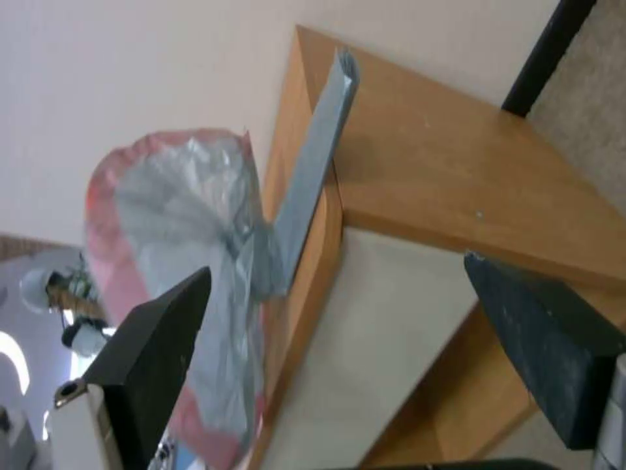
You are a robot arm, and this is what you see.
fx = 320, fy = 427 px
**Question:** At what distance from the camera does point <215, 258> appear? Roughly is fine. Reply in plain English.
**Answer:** Relative to the camera, point <215, 258> sits at a depth of 28cm.

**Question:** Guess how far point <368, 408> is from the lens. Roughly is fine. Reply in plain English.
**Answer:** As far as I can tell, point <368, 408> is 39cm from the camera.

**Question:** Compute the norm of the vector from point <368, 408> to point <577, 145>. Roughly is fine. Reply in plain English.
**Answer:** The distance from point <368, 408> to point <577, 145> is 45cm.

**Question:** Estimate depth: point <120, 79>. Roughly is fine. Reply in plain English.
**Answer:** Point <120, 79> is at a depth of 49cm.

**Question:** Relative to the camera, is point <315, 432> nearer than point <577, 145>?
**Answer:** Yes.

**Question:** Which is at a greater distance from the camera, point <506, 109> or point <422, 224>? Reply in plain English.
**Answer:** Between point <506, 109> and point <422, 224>, the greater distance from the camera belongs to point <506, 109>.

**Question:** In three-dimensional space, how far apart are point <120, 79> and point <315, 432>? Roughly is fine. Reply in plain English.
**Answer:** The vector from point <120, 79> to point <315, 432> has a length of 48cm.

